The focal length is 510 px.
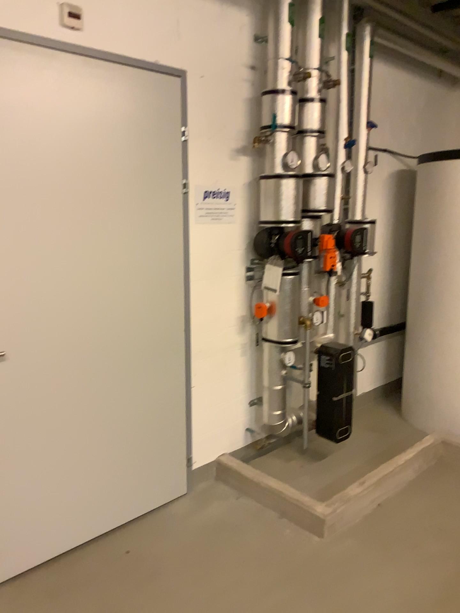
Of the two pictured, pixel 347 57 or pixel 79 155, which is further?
pixel 347 57

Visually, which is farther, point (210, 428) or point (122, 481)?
point (210, 428)

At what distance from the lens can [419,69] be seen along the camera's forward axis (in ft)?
13.4

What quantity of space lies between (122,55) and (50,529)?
2.14 metres

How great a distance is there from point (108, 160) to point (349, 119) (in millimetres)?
1779

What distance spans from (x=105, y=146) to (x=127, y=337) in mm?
891

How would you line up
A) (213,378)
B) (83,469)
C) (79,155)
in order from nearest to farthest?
1. (79,155)
2. (83,469)
3. (213,378)

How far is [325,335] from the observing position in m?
3.27

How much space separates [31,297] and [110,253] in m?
0.41

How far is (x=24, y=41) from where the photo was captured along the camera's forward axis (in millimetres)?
1952

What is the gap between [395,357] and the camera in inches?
172

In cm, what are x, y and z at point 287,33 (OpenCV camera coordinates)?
(31, -140, 267)

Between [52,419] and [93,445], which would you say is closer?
[52,419]

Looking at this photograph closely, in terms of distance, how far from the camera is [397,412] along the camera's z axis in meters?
4.05

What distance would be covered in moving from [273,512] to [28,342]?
153cm

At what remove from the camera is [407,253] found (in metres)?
4.11

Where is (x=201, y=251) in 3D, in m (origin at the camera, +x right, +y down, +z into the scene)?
(-0.15, -0.26, 2.75)

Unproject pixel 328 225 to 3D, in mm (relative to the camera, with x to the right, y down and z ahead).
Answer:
(593, -446, 3043)

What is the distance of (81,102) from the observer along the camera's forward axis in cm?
215

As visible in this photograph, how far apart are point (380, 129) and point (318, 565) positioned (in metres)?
3.11

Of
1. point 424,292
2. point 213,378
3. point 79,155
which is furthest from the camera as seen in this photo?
point 424,292

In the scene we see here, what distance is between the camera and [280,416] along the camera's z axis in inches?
123

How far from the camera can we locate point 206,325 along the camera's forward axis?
9.31 feet
